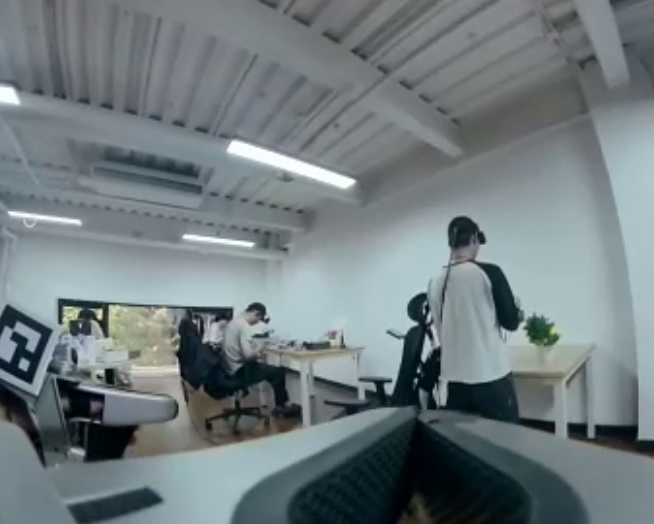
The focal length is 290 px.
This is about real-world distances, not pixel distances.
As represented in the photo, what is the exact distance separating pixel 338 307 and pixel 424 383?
9.014 feet

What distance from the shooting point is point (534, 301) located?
1907 mm

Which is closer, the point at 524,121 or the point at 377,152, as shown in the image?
the point at 524,121

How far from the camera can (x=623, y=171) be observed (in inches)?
48.99

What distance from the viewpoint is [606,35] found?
0.914 meters

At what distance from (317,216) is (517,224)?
3288 millimetres

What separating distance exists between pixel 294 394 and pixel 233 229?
313.6cm

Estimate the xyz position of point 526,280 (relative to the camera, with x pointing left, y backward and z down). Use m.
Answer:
(-1.583, -1.976, 0.147)

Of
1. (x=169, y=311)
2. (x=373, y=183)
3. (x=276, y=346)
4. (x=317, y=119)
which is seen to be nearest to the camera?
(x=317, y=119)

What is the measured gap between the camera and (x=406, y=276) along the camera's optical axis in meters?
3.107

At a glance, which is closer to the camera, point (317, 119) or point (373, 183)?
point (317, 119)

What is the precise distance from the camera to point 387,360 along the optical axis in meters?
3.264

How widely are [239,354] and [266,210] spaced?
2.718m

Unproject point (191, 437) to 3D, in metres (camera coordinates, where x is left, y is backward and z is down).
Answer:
(1.248, -2.344, 1.472)

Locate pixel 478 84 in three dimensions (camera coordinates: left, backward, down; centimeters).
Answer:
(-114.1, -195.4, -148.3)

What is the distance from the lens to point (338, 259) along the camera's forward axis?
4.234 m

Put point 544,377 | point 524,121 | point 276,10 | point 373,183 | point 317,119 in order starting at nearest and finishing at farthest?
point 544,377, point 276,10, point 524,121, point 317,119, point 373,183

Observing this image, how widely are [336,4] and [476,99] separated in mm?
1419

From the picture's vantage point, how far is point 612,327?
138.3 cm

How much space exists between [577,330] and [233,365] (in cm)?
295.6

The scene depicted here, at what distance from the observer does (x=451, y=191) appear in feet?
8.771

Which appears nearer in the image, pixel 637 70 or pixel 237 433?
pixel 637 70

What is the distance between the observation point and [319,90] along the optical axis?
7.529 ft
